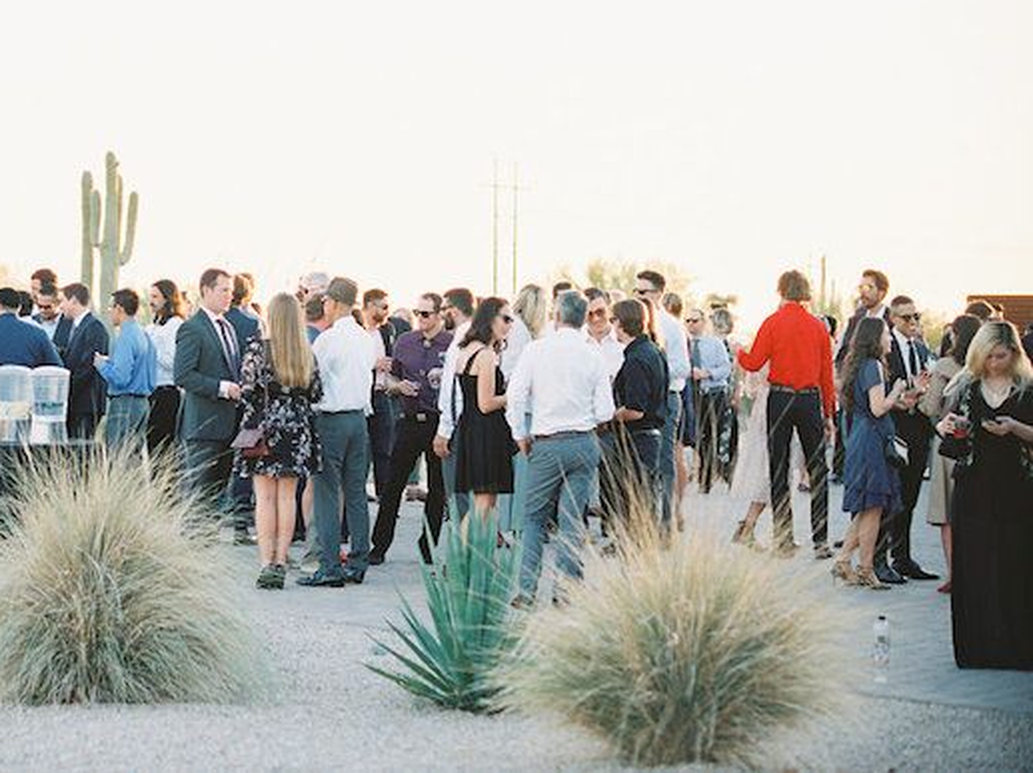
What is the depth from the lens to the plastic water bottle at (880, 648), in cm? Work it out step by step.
Edges: (881, 614), (881, 683)
Real size across the view: about 32.9 cm
Size in the image = 683 - 614 = 69 px
Focal length: about 2070 px
Depth = focal length * real size / size in the image = 2070 * 32.9 / 69 = 987.0 cm
